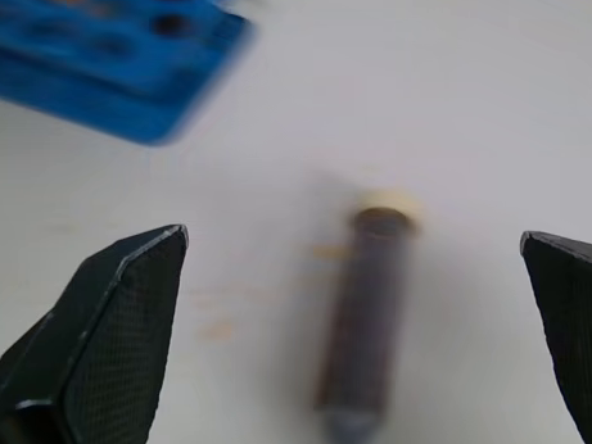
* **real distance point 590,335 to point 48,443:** 7.5cm
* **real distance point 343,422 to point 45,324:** 13.4cm
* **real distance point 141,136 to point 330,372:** 16.9cm
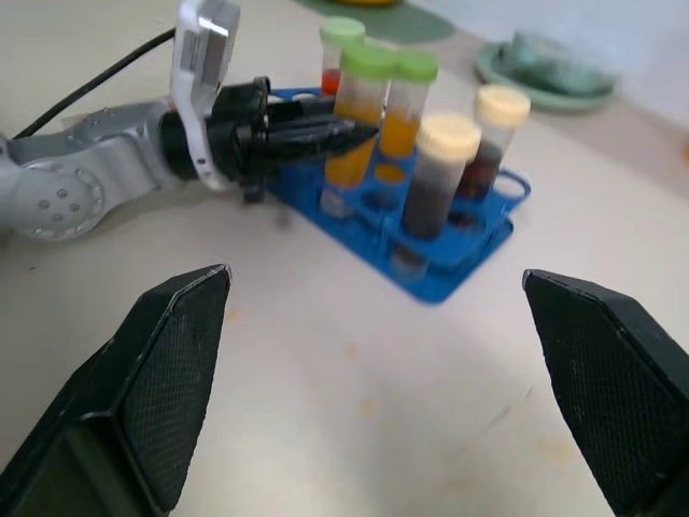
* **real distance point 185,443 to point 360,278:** 23.9cm
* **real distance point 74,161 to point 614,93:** 70.4cm
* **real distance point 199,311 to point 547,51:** 58.8cm
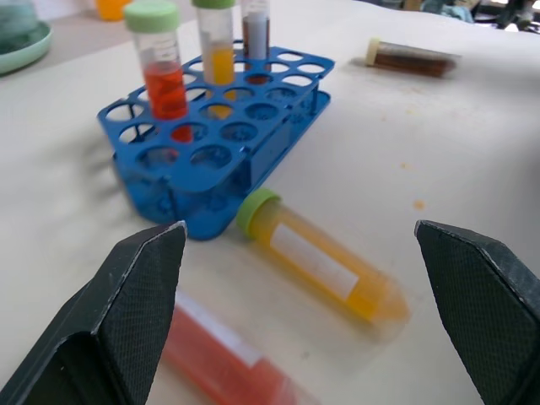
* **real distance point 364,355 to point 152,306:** 13.8cm
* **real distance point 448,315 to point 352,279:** 10.3cm
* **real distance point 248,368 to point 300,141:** 22.0cm
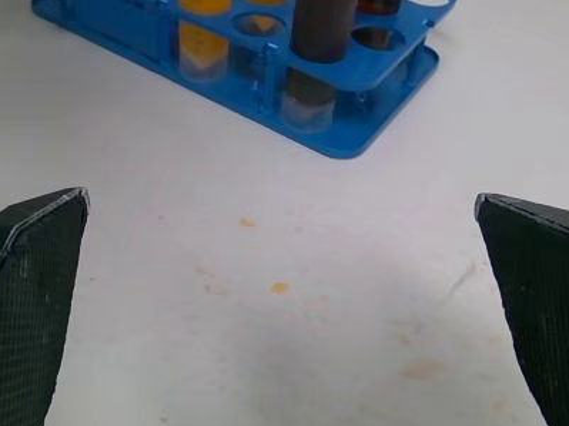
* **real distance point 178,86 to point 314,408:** 19.4cm
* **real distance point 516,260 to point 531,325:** 1.1cm
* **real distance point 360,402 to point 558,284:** 12.6cm
